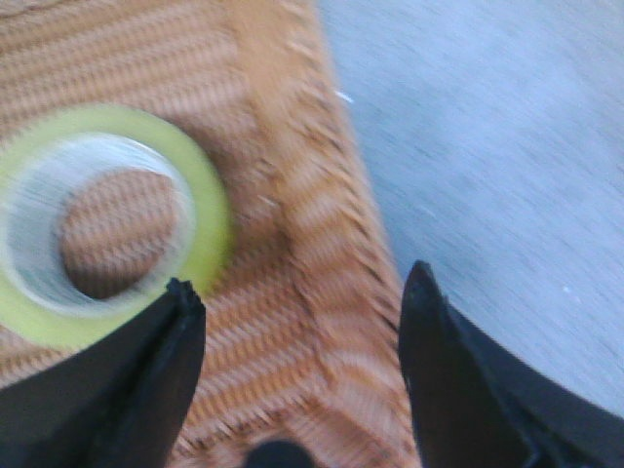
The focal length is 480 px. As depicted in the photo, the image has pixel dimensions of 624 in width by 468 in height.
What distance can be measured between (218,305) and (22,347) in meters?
0.10

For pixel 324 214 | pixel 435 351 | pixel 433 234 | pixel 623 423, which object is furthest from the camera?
pixel 433 234

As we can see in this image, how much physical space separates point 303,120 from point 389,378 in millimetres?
125

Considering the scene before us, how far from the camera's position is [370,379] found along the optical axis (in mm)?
224

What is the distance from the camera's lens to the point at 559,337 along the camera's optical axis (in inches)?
10.89

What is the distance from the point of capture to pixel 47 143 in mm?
219

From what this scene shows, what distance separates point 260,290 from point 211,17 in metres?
0.16

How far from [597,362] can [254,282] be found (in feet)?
0.66

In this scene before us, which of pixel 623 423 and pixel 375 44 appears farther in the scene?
pixel 375 44

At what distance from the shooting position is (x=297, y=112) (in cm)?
23.4

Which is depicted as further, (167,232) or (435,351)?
(167,232)

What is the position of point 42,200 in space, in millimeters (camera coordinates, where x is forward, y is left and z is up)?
(222, 125, 6)

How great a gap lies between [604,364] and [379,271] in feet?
0.53

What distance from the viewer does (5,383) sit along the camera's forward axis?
25.2cm

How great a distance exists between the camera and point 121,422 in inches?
2.93

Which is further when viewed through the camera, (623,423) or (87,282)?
(87,282)

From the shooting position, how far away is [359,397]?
0.757 feet

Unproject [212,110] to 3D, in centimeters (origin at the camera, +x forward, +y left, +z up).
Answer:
(27.7, 5.8, 5.9)

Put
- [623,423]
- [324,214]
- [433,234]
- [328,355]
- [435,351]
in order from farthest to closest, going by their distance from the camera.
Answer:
[433,234], [328,355], [324,214], [435,351], [623,423]

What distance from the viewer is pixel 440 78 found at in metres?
0.30

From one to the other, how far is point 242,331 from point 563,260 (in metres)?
0.19

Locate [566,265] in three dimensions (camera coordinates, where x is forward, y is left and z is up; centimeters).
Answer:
(28.4, -14.9, -3.1)

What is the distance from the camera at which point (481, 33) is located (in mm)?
307
